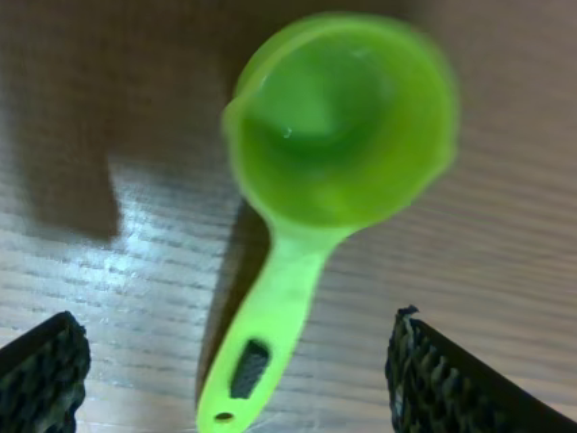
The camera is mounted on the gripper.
by how far is the scoop near [341, 117] above or below the gripper axis in the wrist cam image
Answer:
Up by 40 millimetres
hmm, the scoop near [341, 117]... left of my hand or right?
Answer:
Right
